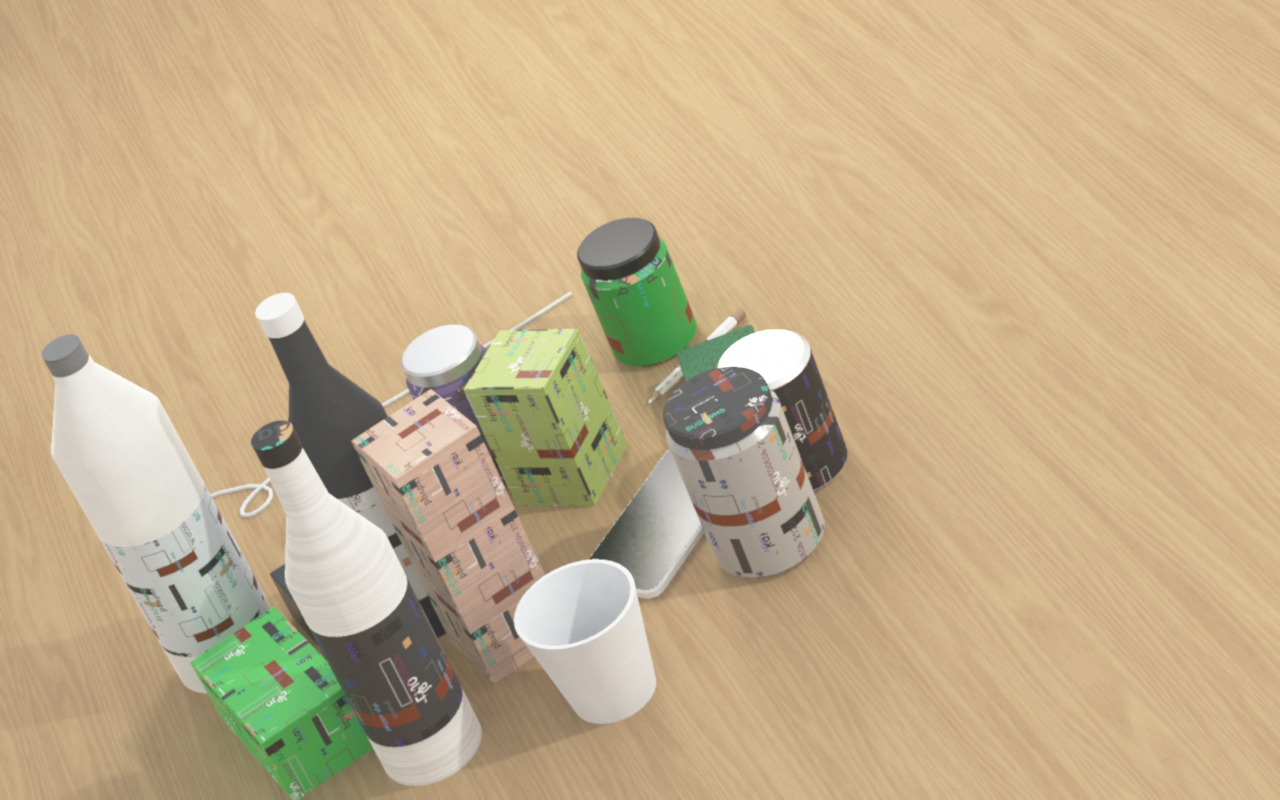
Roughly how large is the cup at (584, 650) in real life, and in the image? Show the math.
Actual size ≈ 11.4 cm
Edges: (566, 566), (601, 723)
Size in pixels = √((601 - 566)² + (723 - 566)²) = 161 px
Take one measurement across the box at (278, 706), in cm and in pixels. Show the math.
Actual size ≈ 8.5 cm
Edges: (237, 735), (331, 671)
Size in pixels = √((331 - 237)² + (735 - 671)²) = 114 px
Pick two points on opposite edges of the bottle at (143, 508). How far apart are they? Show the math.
Actual size ≈ 8.6 cm
Edges: (97, 535), (199, 476)
Size in pixels = √((199 - 97)² + (535 - 476)²) = 118 px
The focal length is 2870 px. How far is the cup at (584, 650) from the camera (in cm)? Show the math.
Depth = focal length × actual size / size in pixels = 2870 × 11.4 / 161 = 203.2 cm
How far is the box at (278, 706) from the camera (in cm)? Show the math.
Depth = focal length × actual size / size in pixels = 2870 × 8.5 / 114 = 214.0 cm
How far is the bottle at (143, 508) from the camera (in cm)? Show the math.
Depth = focal length × actual size / size in pixels = 2870 × 8.6 / 118 = 209.2 cm
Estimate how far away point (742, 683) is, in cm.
202.8
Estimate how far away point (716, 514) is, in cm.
207.5
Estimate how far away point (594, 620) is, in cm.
206.9
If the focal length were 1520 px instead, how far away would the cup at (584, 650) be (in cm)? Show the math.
Depth = focal length × actual size / size in pixels = 1520 × 11.4 / 161 = 107.6 cm
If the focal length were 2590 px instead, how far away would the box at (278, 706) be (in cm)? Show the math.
Depth = focal length × actual size / size in pixels = 2590 × 8.5 / 114 = 193.1 cm
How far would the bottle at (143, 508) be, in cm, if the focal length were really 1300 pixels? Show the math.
Depth = focal length × actual size / size in pixels = 1300 × 8.6 / 118 = 94.7 cm
